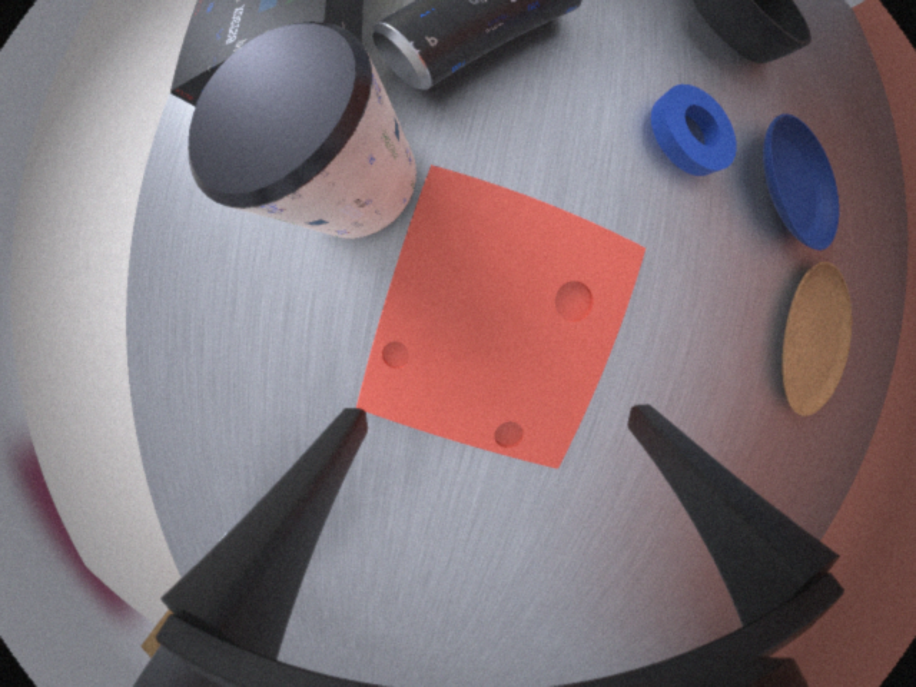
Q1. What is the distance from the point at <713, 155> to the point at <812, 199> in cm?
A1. 15.4

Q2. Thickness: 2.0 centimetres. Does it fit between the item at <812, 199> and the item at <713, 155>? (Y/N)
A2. Y

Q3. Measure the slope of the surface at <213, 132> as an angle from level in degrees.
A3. 0

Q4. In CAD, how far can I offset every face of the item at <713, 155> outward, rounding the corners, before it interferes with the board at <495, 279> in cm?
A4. 7.1

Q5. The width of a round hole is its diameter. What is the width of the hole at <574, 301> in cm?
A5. 2.4

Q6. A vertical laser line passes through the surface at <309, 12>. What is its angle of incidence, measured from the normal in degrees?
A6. 0

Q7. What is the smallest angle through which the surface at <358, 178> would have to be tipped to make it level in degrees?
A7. 90

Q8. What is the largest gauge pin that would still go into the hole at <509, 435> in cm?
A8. 1.9

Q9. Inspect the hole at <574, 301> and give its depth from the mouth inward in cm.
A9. 0.6

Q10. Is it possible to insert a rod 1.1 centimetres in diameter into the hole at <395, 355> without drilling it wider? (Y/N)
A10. Y

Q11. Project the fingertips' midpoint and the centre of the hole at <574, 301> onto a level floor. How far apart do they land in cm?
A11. 6.0

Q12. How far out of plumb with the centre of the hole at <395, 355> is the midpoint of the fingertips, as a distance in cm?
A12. 5.1

